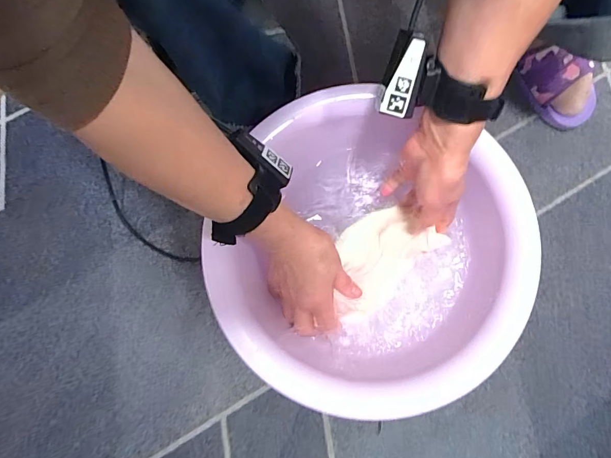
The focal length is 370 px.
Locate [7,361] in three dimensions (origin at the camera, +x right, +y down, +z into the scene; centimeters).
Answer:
(-37.7, 17.0, 51.8)

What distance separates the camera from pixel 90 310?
20.50 inches

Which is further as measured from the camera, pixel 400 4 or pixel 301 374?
pixel 400 4

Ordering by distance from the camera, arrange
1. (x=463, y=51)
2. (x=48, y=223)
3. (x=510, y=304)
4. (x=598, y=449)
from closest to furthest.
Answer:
(x=463, y=51), (x=510, y=304), (x=598, y=449), (x=48, y=223)

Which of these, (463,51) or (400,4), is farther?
(400,4)

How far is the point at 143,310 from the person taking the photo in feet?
1.69

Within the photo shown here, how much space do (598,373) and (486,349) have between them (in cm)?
24.1

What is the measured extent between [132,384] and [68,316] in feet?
0.41

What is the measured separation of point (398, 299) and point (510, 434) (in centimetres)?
22.5

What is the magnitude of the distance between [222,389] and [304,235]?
25.3 cm

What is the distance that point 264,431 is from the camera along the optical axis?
1.554 ft

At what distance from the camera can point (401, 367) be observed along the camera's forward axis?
1.414 ft

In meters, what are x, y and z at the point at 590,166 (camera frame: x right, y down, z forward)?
(0.421, -0.093, 0.506)

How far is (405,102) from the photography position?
1.042ft

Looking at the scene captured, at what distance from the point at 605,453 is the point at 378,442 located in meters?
0.29

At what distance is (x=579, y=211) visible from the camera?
1.625 ft

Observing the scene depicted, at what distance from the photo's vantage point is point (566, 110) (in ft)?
1.64

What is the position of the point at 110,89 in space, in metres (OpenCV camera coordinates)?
(-0.112, -0.081, 0.227)

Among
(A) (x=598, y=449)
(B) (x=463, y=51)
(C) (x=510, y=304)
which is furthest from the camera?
(A) (x=598, y=449)

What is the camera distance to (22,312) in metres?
0.53

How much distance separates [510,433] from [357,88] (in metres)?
0.47

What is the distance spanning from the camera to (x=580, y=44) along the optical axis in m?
0.36

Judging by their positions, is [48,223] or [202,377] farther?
[48,223]
